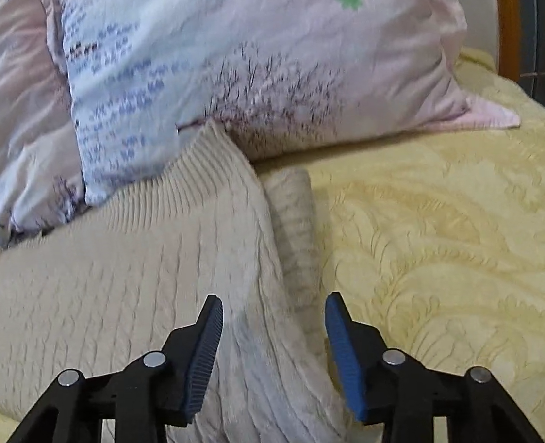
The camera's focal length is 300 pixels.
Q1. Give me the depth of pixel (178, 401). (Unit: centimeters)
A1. Approximately 6.4 centimeters.

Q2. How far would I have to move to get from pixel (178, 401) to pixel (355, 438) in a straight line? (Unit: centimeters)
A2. Around 9.0 centimeters, point to point.

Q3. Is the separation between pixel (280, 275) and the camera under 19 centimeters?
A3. yep

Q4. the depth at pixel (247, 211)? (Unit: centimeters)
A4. 18.3 centimeters from the camera.

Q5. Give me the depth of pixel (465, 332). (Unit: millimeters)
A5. It's about 121 millimeters away.

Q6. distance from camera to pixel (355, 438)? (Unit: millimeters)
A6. Pixel (355, 438) sits about 105 millimeters away.

